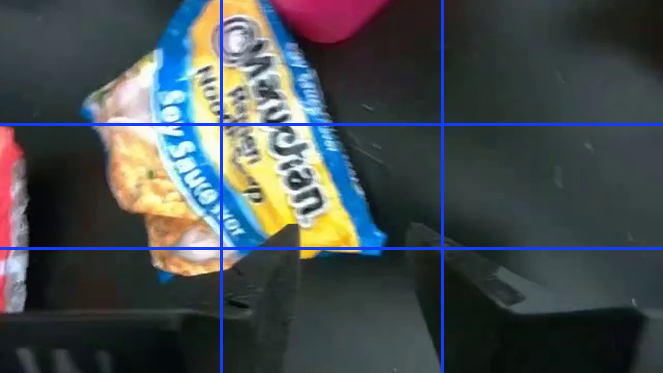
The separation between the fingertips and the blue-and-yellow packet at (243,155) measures 0.065 meters.
